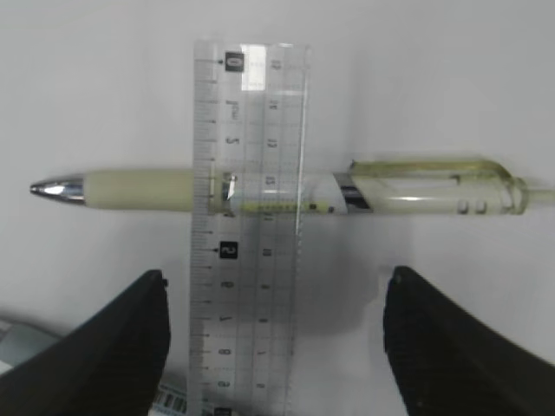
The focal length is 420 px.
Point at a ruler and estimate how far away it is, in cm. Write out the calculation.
Pixel: (249, 86)
Endpoints: (191, 228), (299, 230)
Size in pixels = √((299 - 191)² + (230 - 228)²) = 108 px
True size ≈ 3.0 cm
Distance from the camera = focal length · true size / size in pixels = 420 · 3.0 / 108 = 11.7 cm
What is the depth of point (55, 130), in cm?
12.3
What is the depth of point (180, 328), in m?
0.134
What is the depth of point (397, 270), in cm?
11.5
